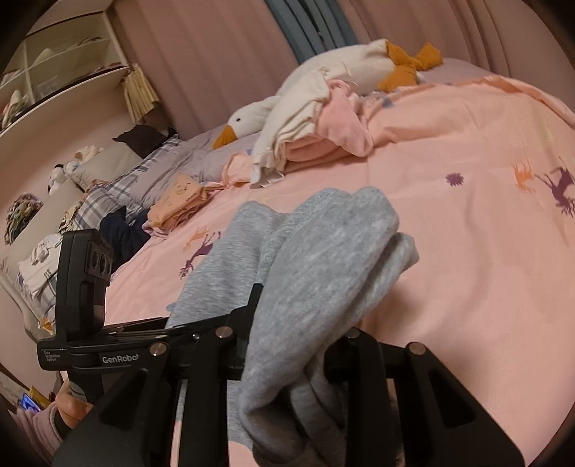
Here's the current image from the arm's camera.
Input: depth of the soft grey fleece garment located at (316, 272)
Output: ~8.0 centimeters
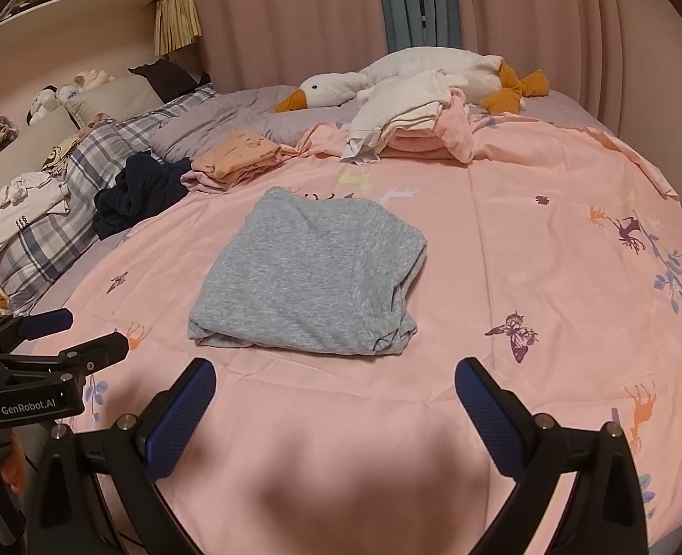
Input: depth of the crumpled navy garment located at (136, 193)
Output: ~51.5 centimeters
